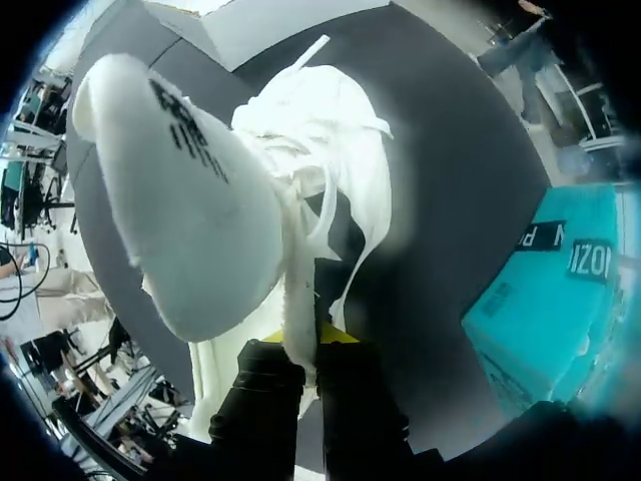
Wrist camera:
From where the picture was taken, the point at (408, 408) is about 21 centimetres away.
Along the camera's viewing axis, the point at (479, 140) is 17 centimetres out.
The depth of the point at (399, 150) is 18 centimetres.
